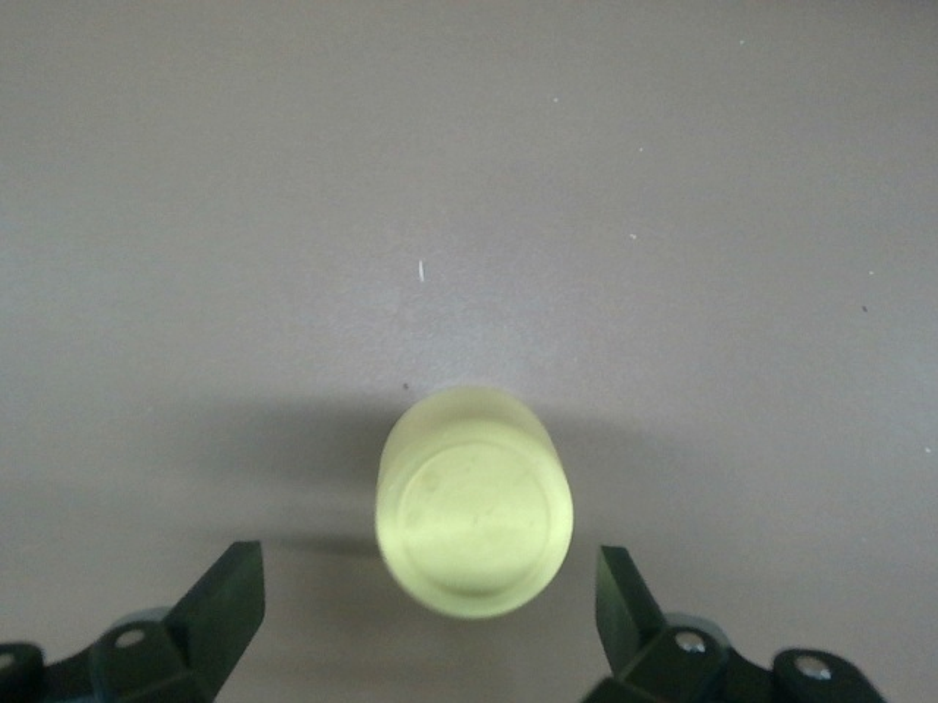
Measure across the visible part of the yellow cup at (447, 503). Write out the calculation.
Physical size ≈ 5.6 cm
Opposite edges: (375, 503), (572, 503)
Size in pixels = 572 - 375 = 197 px
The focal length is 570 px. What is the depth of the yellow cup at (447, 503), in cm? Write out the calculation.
Depth = focal length · physical size / size in pixels = 570 · 5.6 / 197 = 16.2 cm
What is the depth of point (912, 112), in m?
0.260
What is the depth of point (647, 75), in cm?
25.7
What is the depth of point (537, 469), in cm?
16.0
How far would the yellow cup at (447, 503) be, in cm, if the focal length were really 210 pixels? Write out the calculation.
Depth = focal length · physical size / size in pixels = 210 · 5.6 / 197 = 6.0 cm
